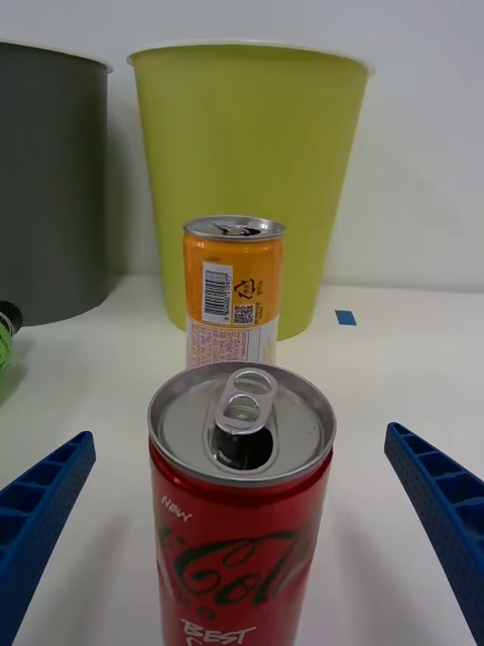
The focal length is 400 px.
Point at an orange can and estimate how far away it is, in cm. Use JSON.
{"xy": [232, 279], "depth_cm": 18.5}
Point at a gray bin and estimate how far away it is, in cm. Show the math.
Position in the image: (52, 122)
Endpoints: (54, 51), (54, 320)
Size in the image = 320 - 51 = 269 px
Physical size ~ 22.8 cm
Distance from the camera = focal length * physical size / size in the image = 400 * 22.8 / 269 = 33.9 cm
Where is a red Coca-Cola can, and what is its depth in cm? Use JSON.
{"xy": [239, 478], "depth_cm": 9.0}
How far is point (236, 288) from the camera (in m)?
0.19
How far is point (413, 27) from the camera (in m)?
0.39
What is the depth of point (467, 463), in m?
0.24
